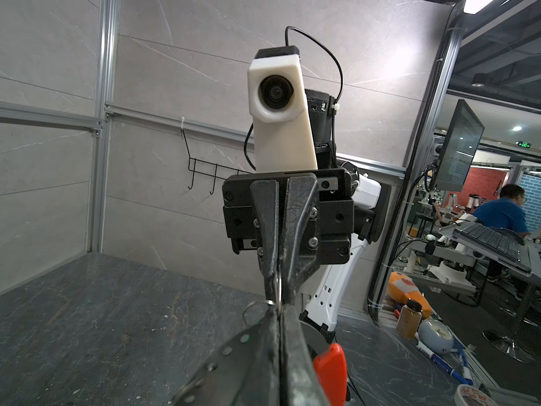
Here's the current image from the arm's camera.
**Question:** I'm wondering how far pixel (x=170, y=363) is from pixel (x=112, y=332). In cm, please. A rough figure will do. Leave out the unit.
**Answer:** 16

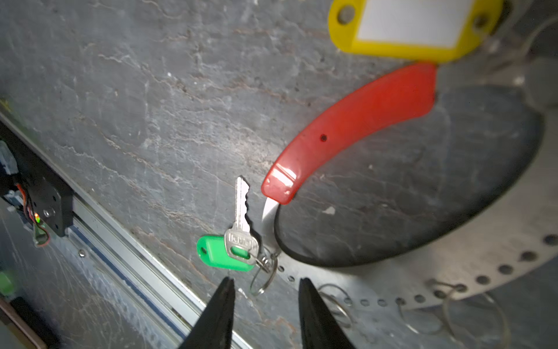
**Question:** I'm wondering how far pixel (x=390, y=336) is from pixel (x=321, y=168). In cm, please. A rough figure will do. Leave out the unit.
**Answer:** 9

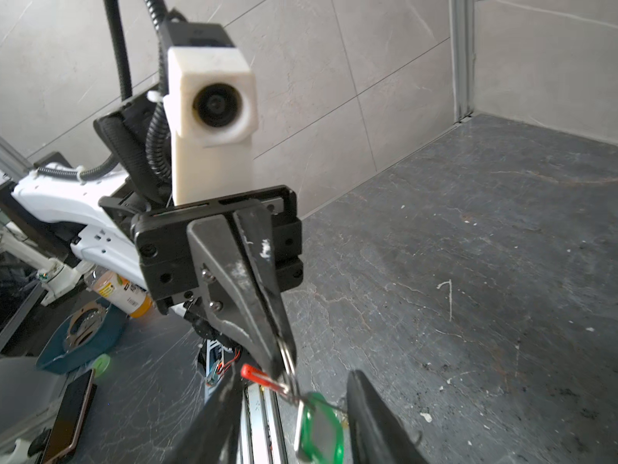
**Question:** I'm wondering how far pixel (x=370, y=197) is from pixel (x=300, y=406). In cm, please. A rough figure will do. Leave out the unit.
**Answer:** 60

